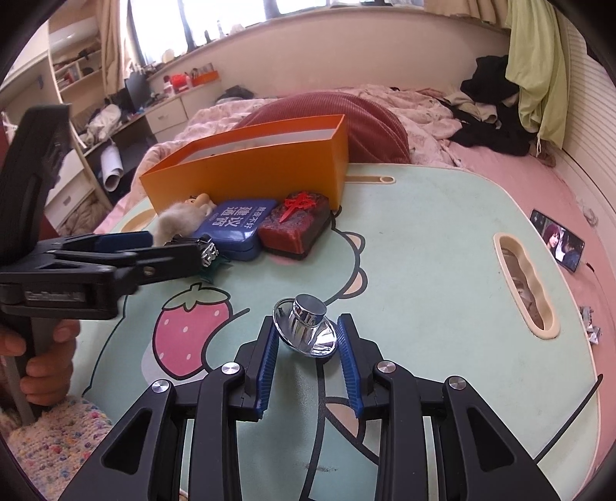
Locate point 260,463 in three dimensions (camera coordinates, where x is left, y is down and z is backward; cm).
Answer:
(2.3, 9.5, -8.1)

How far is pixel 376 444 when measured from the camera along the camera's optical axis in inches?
3.21

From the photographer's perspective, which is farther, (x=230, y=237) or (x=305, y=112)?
(x=305, y=112)

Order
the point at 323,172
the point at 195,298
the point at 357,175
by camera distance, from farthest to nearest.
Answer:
the point at 357,175 > the point at 323,172 > the point at 195,298

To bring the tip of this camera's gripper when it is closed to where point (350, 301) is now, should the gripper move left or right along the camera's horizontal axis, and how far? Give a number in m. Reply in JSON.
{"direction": "right", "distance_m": 0.025}

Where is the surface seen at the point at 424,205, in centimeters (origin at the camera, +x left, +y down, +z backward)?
(-11.0, -5.4, -20.4)

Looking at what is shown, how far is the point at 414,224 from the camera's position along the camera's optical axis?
187 mm

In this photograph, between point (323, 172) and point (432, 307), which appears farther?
point (323, 172)

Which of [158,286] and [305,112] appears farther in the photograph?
[305,112]

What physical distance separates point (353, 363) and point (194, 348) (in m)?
0.11

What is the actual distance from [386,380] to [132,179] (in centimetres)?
184.9

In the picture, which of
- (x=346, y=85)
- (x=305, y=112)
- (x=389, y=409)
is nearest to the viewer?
(x=389, y=409)

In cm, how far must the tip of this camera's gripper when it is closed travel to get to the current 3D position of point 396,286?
6.1

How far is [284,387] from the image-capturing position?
11.0 cm

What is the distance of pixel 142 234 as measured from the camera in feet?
0.58

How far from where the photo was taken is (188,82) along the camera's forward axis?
1006 mm

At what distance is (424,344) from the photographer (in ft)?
0.38

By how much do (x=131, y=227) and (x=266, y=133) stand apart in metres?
0.26

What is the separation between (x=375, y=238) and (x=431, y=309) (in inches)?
2.95

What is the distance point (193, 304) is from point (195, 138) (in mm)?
802

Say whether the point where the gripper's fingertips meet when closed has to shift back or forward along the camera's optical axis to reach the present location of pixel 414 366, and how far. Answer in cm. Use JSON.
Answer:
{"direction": "back", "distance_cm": 2.3}

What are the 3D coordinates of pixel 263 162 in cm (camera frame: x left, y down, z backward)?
(3.8, -8.5, -18.8)

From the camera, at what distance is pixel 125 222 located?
30.5 cm

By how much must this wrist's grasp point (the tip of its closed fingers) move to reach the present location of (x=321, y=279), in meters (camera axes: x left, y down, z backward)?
(-0.007, -0.025, -0.031)

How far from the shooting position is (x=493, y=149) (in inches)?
22.95

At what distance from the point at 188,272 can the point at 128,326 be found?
0.10 metres

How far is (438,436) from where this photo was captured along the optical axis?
0.06 m
